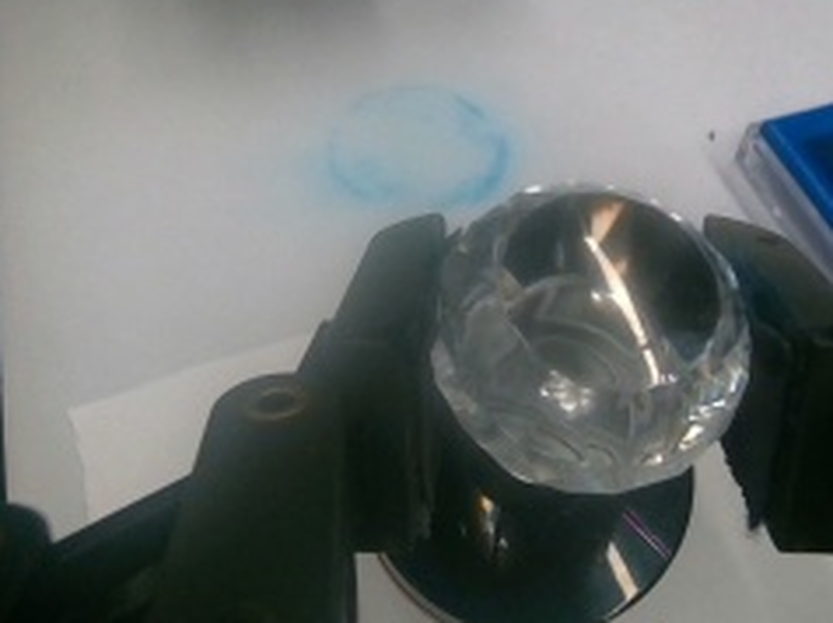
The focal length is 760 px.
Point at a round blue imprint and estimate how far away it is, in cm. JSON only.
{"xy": [418, 145], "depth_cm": 20.9}
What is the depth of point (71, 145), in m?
0.200
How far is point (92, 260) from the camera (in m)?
0.181
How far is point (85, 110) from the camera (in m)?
0.207
